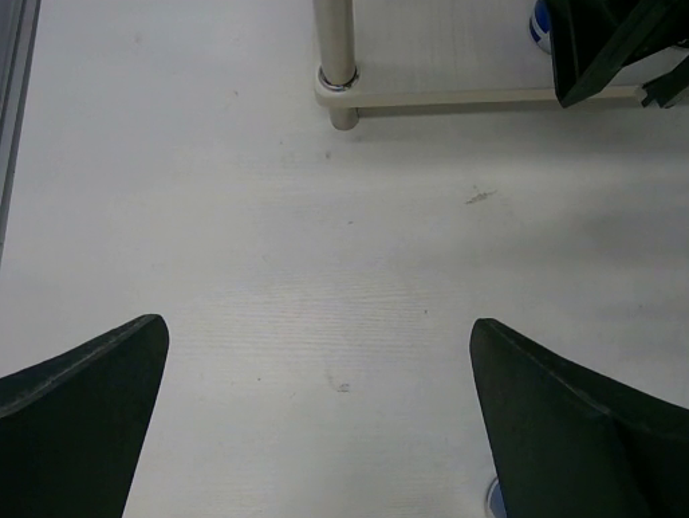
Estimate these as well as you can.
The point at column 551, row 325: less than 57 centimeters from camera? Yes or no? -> Yes
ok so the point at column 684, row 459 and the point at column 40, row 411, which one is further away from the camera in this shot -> The point at column 40, row 411
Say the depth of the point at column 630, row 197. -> 41.5 centimeters
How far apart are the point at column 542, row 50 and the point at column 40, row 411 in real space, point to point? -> 39.5 centimeters
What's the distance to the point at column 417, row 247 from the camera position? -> 41.5 centimeters
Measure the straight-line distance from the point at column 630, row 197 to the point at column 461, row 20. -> 19.1 centimeters
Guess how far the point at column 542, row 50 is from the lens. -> 38.1 centimeters
